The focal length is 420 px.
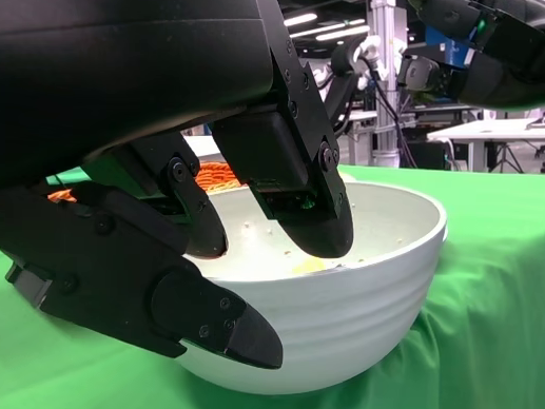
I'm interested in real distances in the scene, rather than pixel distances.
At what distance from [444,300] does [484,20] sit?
212mm

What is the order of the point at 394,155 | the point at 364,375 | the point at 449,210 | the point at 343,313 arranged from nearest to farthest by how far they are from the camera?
the point at 343,313, the point at 364,375, the point at 449,210, the point at 394,155

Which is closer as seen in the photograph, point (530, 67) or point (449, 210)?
point (530, 67)

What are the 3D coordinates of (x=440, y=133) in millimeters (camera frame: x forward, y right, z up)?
(1607, 661, 281)

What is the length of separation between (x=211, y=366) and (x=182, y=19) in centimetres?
16.1

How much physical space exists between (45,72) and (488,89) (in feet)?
1.086

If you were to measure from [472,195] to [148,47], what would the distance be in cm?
62.7

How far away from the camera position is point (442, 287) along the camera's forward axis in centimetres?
34.4

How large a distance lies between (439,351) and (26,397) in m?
0.276

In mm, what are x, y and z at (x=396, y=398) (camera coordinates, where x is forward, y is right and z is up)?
(243, 74, -116)

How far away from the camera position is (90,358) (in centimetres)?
29.9

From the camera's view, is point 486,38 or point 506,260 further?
point 506,260

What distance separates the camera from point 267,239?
35.7 cm

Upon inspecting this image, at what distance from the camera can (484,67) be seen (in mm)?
311

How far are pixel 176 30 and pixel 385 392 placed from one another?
23.2 centimetres

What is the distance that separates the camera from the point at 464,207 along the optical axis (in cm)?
56.0

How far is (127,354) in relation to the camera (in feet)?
0.985

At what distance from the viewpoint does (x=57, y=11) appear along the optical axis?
0.217 ft

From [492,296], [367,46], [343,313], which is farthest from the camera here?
[367,46]

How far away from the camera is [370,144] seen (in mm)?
3028

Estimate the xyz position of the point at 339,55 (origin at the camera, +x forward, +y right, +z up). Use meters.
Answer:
(2.133, 0.351, 0.775)

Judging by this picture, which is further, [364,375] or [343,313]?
[364,375]

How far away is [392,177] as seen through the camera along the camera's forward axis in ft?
2.604
